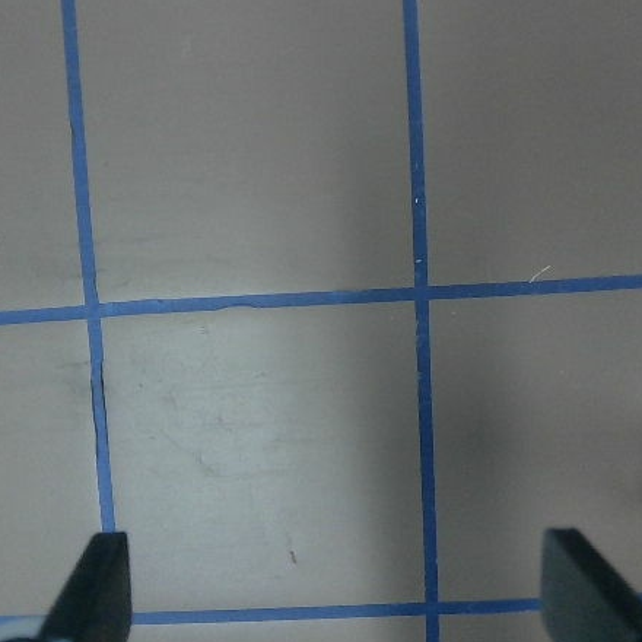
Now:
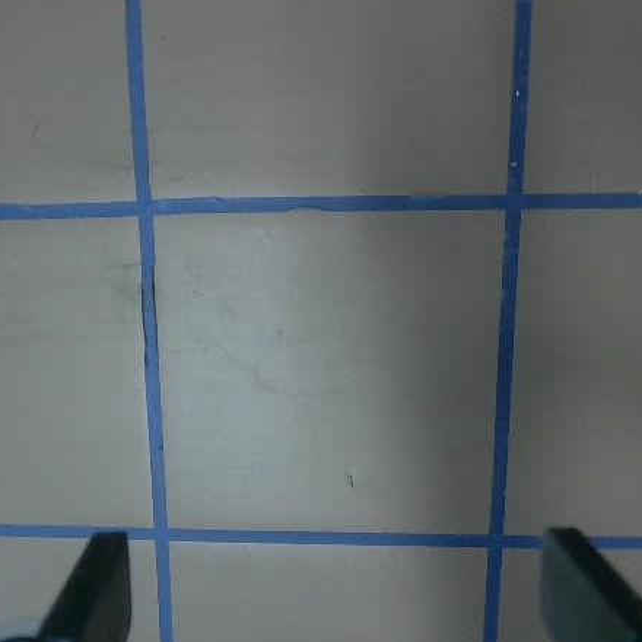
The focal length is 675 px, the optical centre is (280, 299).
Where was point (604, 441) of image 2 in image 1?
[522, 507]
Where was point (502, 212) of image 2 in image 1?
[413, 302]
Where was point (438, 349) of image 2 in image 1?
[365, 428]
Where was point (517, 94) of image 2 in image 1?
[416, 201]
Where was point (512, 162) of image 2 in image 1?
[417, 259]
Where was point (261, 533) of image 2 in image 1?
[211, 613]
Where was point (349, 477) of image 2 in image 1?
[291, 554]
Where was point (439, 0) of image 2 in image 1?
[344, 125]
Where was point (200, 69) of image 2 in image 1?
[139, 188]
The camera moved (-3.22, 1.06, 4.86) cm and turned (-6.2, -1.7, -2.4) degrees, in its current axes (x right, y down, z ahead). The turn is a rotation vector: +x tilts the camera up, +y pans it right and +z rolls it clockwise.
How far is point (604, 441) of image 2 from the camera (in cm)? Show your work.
Match in image 1: (522, 507)
Lens distortion: small
Without the rotation = (522, 507) rotated by (6.2, 1.7, 2.4) degrees = (530, 441)
Disparity in x = 530 - 604 = -74 px
Pixels from centre = 530 - 280 = 250 px
Depth = (focal length × move right - pixels from centre × move ahead) / disparity = (675 × (-3.22) - 250 × 4.86) / (-74) = (-2173.5 - 1215) / (-74) = -3388.5 / (-74) = 45.8 cm
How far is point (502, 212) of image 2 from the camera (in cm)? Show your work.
Match in image 1: (413, 302)
Lens distortion: small
Without the rotation = (413, 302) rotated by (6.2, 1.7, 2.4) degrees = (436, 235)
Disparity in x = 436 - 502 = -66 px
Pixels from centre = 436 - 280 = 156 px
Depth = (focal length × move right - pixels from centre × move ahead) / disparity = (675 × (-3.22) - 156 × 4.86) / (-66) = (-2173.5 - 758.16) / (-66) = -2931.66 / (-66) = 44.4 cm
